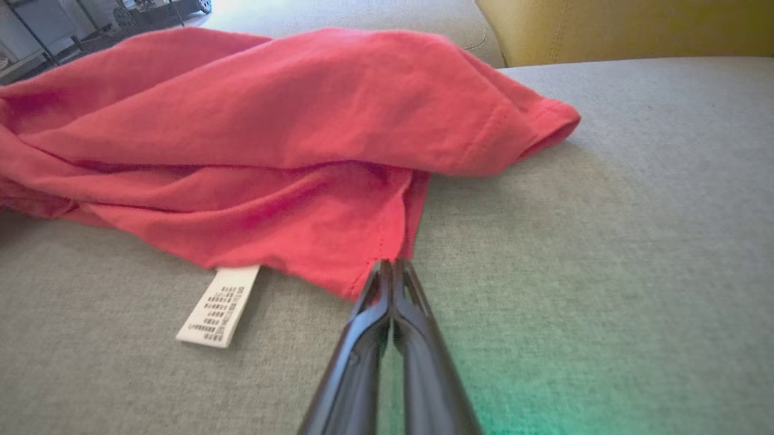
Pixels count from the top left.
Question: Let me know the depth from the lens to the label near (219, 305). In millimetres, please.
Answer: 133

